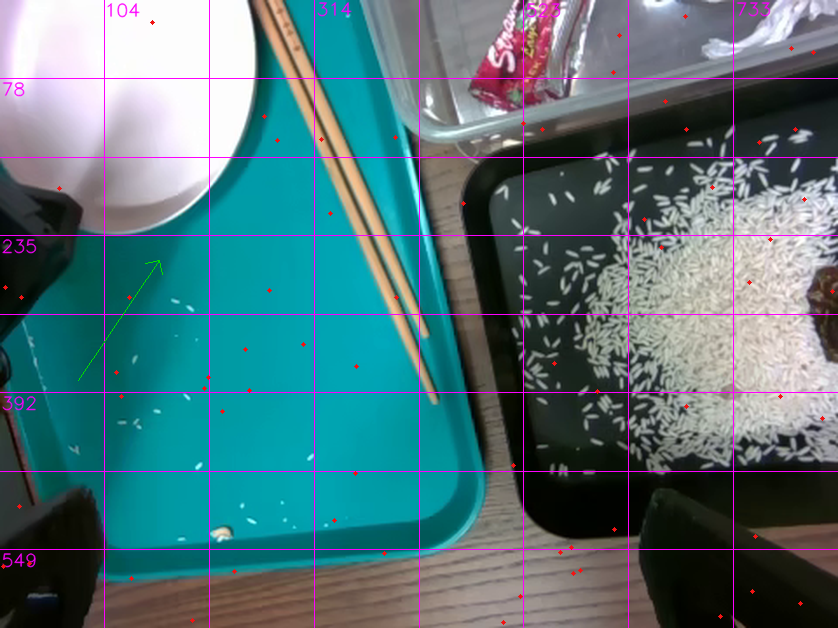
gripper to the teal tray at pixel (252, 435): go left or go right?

left

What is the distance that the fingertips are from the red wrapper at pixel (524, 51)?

approximately 0.24 m

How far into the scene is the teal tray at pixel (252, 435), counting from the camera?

approximately 0.35 m

